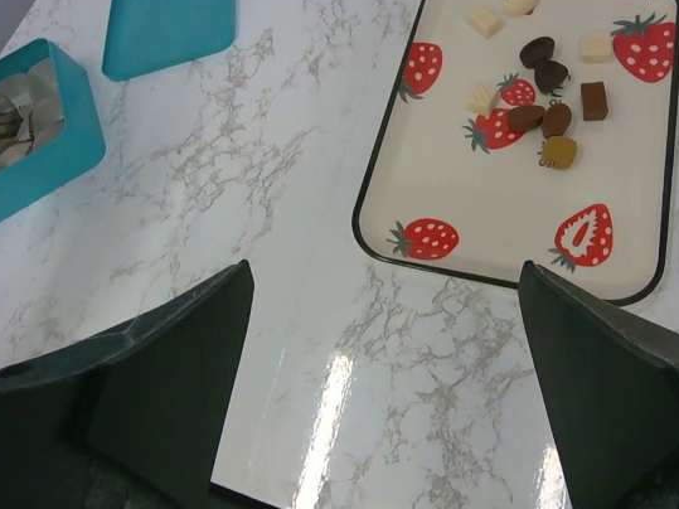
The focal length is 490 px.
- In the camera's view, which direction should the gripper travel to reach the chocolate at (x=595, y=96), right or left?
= right
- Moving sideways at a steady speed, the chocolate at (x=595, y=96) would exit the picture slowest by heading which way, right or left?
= left
